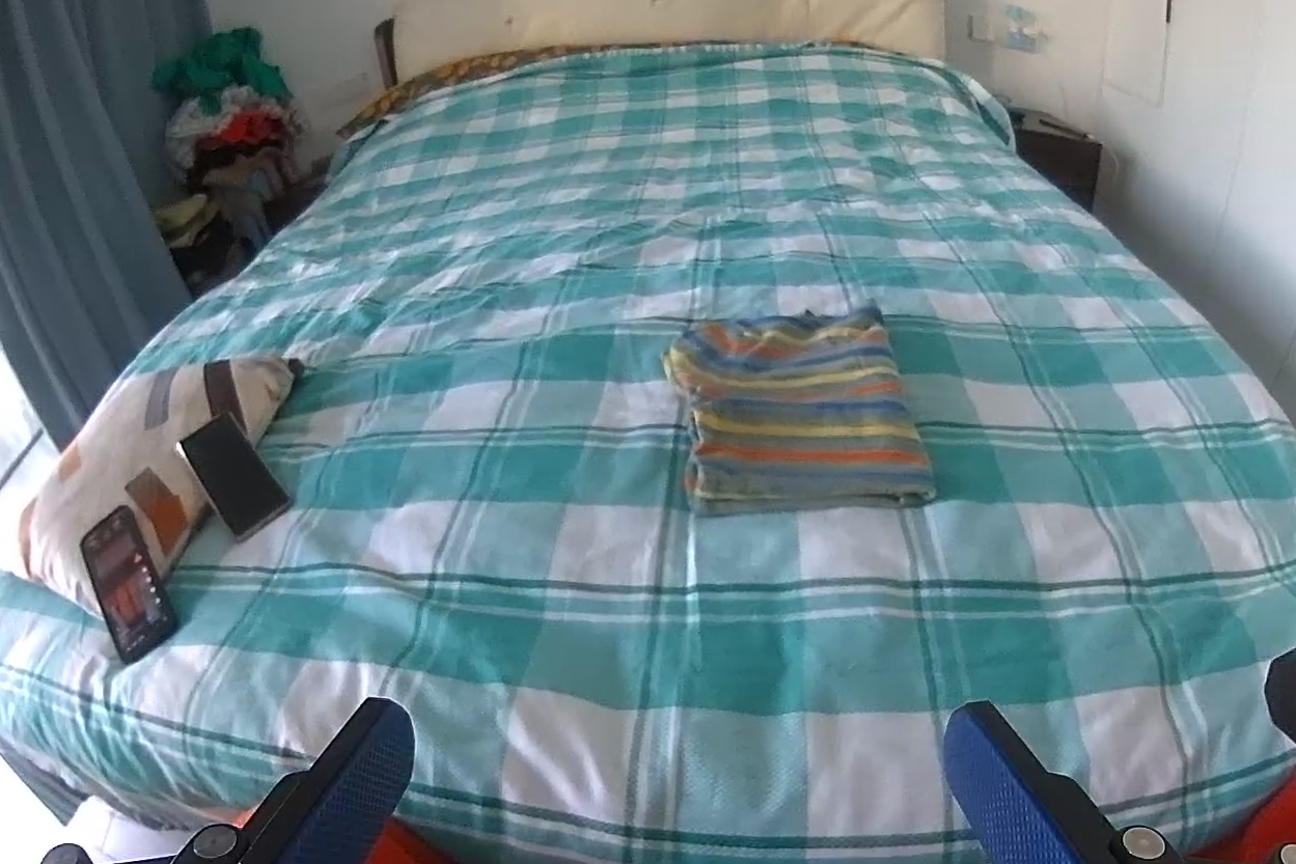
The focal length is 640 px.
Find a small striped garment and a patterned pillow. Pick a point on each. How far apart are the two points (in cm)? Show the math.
Small striped garment: at (801, 410), depth ≈ 53.7 cm
Patterned pillow: at (135, 446), depth ≈ 54.0 cm
Gap in the image plane ≈ 72.7 cm
Depth gap = 54.0 - 53.7 = 0.3 cm
Total distance = √(gap in the image plane² + depth gap²) = √(72.7² + 0.3²) = 72.7 cm
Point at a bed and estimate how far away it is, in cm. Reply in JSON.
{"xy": [581, 664], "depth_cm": 39.8}
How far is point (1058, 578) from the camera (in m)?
0.399
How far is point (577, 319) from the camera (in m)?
0.692
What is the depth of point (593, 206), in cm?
100.8
